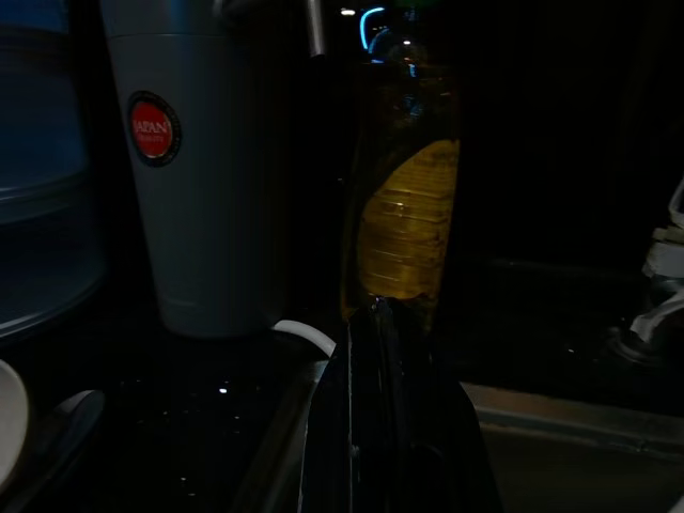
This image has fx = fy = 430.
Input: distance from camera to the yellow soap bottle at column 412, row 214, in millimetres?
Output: 323mm
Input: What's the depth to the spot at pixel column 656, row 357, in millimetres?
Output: 325mm
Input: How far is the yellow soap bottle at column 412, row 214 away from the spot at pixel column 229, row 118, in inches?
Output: 5.7in
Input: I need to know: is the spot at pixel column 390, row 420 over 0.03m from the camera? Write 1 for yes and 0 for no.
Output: 1
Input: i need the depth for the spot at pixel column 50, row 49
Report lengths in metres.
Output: 0.317m
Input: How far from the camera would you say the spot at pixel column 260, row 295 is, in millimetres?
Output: 326mm
